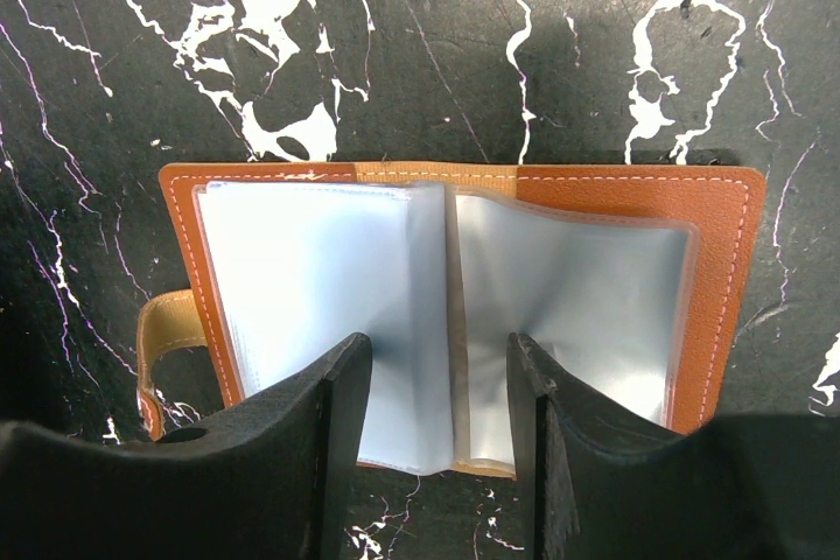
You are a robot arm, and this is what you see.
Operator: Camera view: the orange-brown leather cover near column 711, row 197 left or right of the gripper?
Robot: right
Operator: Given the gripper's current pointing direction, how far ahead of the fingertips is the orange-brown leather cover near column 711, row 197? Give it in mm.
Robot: 14 millimeters
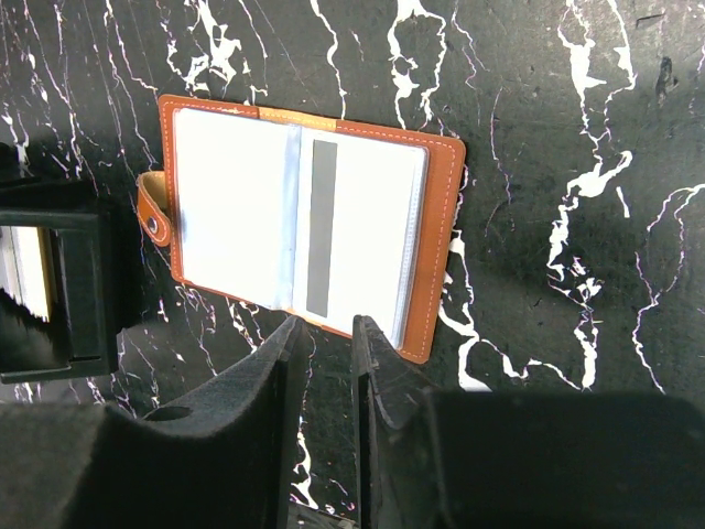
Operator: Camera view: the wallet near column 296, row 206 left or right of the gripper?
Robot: left
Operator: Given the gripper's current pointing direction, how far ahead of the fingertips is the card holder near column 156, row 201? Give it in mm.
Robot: 112 millimeters
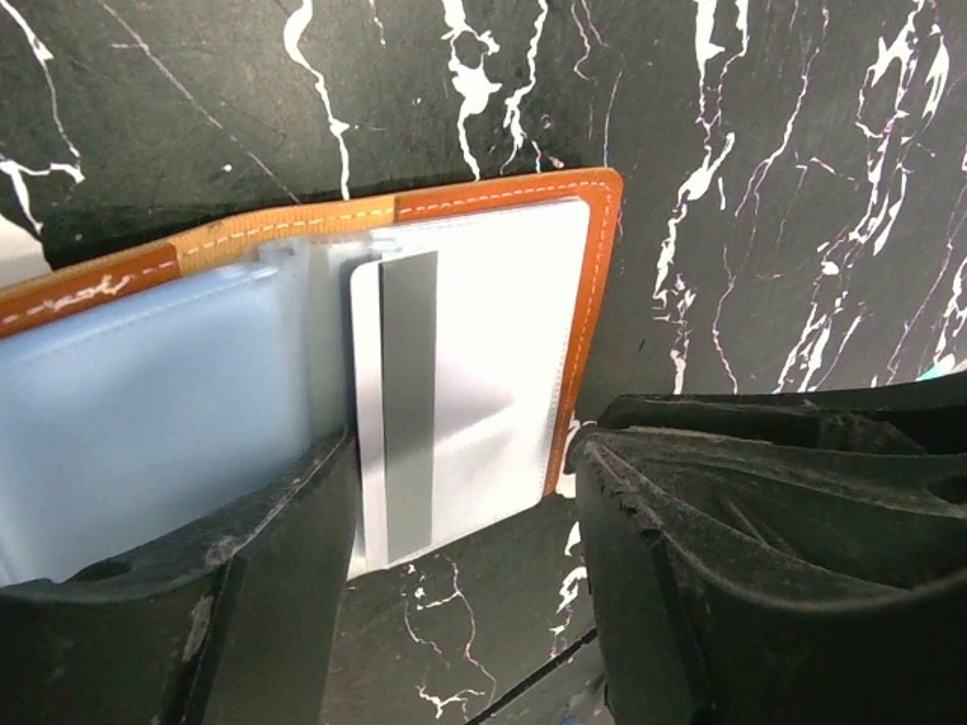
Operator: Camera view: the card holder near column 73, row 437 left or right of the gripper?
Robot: left
